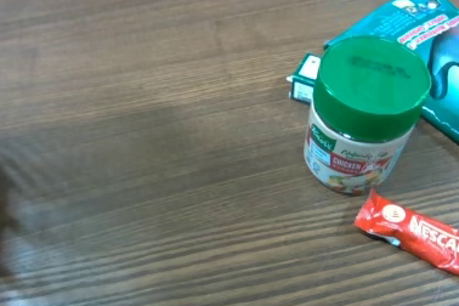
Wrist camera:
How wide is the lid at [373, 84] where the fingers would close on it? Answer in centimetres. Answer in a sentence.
The real width of the lid at [373, 84] is roughly 6.1 cm.

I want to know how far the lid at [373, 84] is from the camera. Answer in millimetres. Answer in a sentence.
Measured from the camera, the lid at [373, 84] is 223 mm away.

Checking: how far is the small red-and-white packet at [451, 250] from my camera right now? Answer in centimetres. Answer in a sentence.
In camera coordinates, the small red-and-white packet at [451, 250] has a depth of 25.2 cm.

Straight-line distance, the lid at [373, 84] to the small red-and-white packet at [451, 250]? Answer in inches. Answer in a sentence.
The direct distance between the lid at [373, 84] and the small red-and-white packet at [451, 250] works out to 4.6 in.

